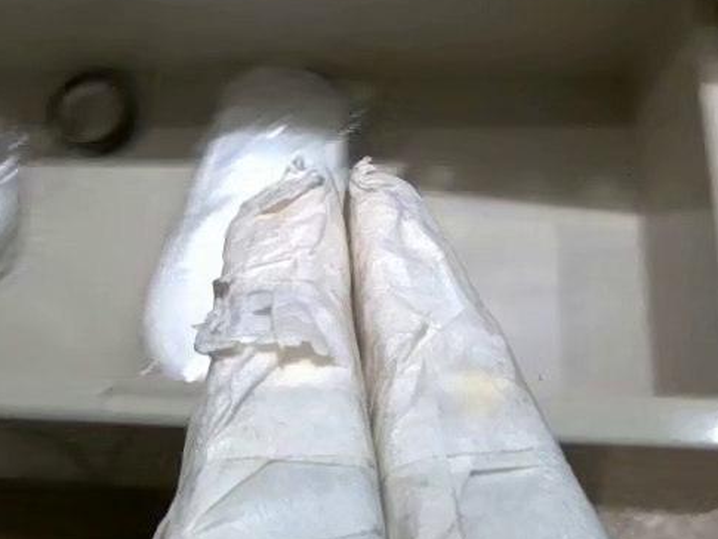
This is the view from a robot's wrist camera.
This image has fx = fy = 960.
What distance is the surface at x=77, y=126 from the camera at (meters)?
0.690 m.

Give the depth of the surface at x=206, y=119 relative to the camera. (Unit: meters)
0.702 m.

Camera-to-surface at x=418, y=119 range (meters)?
0.710 m.

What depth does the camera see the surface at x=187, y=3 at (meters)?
0.617 m.

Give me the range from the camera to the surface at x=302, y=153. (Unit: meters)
0.635 m.

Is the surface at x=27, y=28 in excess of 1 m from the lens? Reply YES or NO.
NO.

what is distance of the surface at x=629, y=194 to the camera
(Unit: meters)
0.679 m.

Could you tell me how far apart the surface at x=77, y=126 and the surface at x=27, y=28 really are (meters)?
0.079 m.

